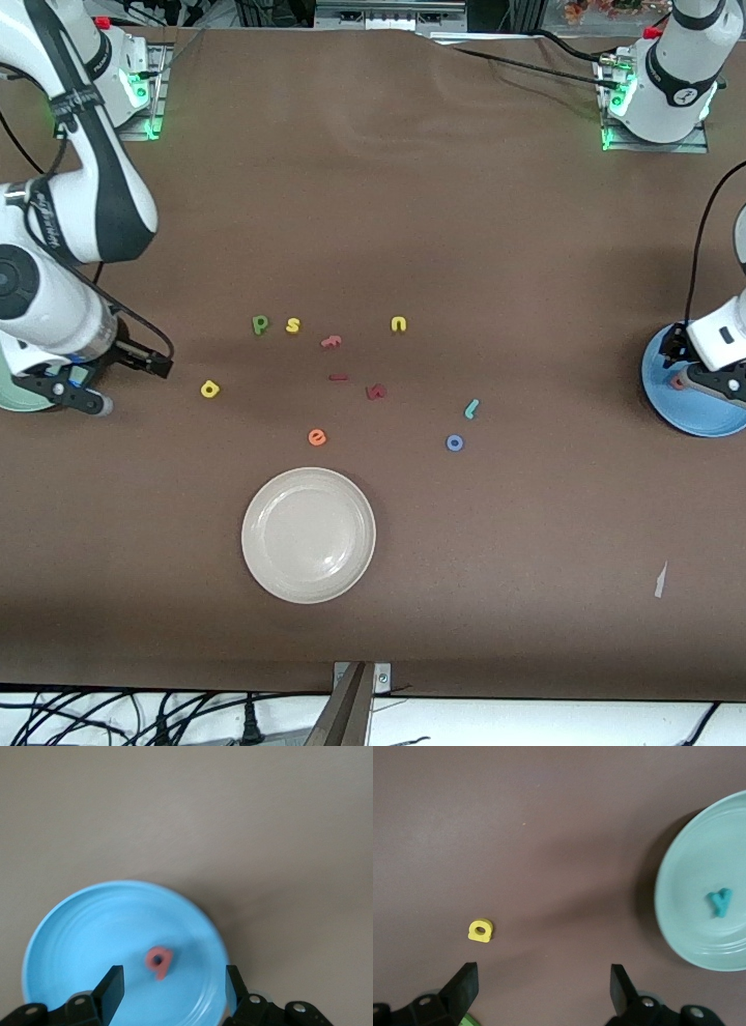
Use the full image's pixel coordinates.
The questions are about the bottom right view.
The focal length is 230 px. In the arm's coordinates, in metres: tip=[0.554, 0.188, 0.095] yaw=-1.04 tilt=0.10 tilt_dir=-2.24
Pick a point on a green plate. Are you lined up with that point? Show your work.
Green plate: at (688, 921)
Spot straight below the gripper: (547, 921)
Error right in the image ≈ 0.164 m
Error up in the image ≈ -0.005 m
Image right, in the arm's axes = (cos(yaw), sin(yaw)) = (cos(-1.04), sin(-1.04)) = (0.506, -0.862)
Image up, in the arm's axes = (-sin(yaw), cos(yaw)) = (0.862, 0.506)
Move = error right · image right + error up · image up = 0.164 · (0.506, -0.862) + (-0.005) · (0.862, 0.506) = (0.079, -0.144) m
Goal = tip + move = (0.554, 0.188) + (0.079, -0.144) = (0.633, 0.044) m
Distance to move = √(0.079² + (-0.144)²) = 0.164 m
Lined up (within 0.02 m)? 0.164 ≥ 0.02, so no
